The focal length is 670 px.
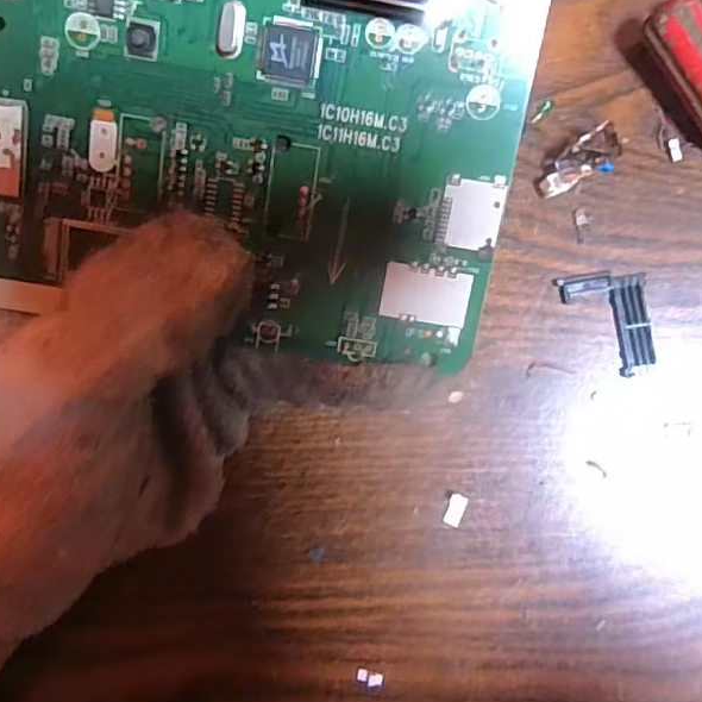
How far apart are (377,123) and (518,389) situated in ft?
0.421

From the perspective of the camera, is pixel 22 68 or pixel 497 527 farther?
pixel 497 527

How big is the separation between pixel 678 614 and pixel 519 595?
5.3 centimetres

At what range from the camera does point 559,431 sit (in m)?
0.236

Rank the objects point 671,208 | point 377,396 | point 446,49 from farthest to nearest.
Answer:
point 671,208, point 377,396, point 446,49

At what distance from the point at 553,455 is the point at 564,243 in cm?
7.5

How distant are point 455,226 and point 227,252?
4.9 cm

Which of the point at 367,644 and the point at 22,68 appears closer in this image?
the point at 22,68

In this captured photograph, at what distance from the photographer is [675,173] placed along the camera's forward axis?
0.755 ft

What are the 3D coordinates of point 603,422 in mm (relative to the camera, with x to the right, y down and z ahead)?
(89, 24, 235)

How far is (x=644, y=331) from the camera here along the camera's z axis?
23.1cm

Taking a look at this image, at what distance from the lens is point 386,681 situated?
0.243 m

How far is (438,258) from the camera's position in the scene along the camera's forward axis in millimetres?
148

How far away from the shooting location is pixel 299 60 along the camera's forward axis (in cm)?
13.4

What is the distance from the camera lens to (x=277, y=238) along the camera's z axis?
148mm

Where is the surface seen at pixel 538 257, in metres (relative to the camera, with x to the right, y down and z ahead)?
(0.068, -0.034, 0.237)

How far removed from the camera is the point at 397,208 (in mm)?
144

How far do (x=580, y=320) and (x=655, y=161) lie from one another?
0.063m

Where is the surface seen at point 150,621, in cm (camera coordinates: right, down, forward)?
(-7.0, 9.4, 25.0)

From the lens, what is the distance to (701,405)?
8.99 inches

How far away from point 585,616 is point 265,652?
11.2 centimetres

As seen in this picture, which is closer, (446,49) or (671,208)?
(446,49)

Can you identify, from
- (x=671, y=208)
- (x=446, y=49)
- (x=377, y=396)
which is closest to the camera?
(x=446, y=49)
